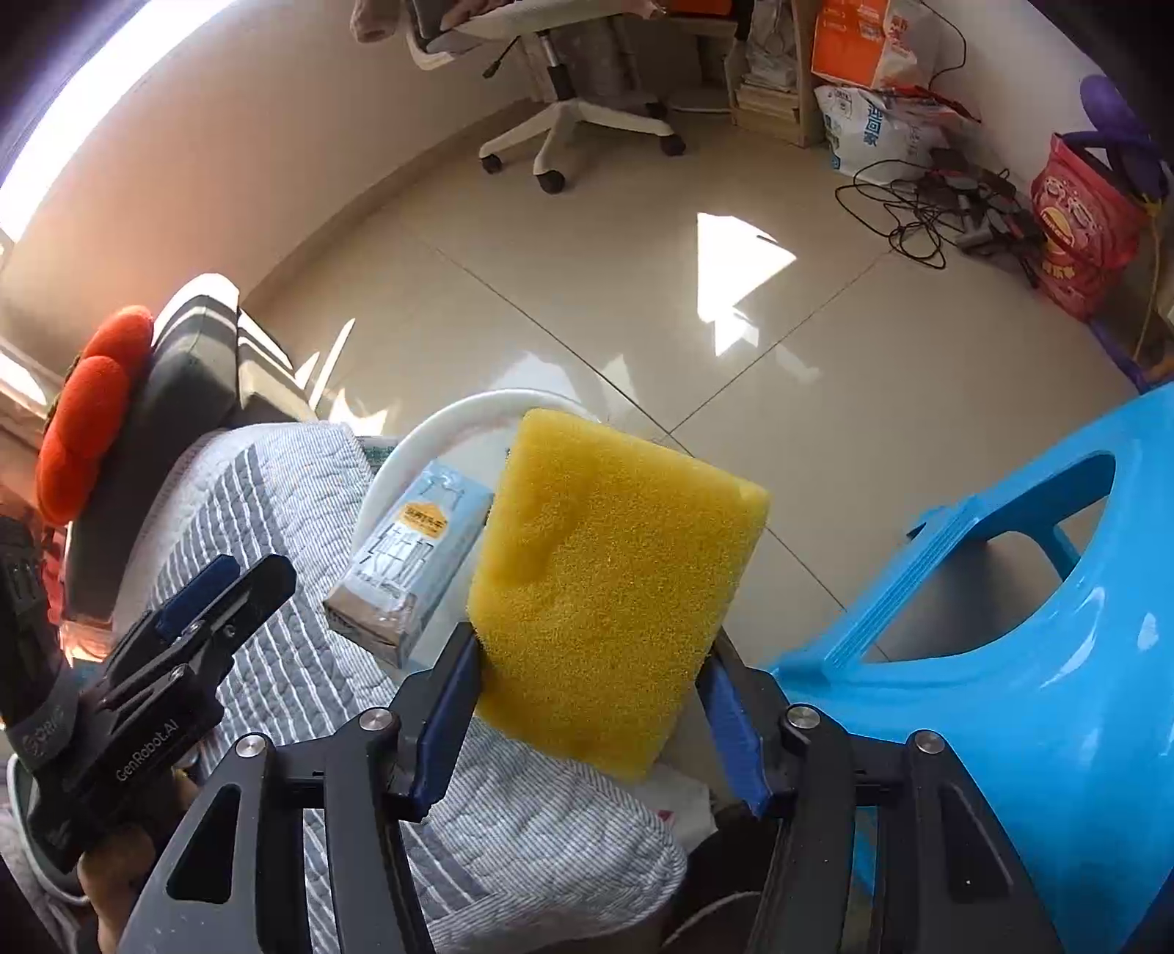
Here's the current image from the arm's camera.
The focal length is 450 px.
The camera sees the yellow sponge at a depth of 9.7 centimeters.
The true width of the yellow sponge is 5.9 centimeters.
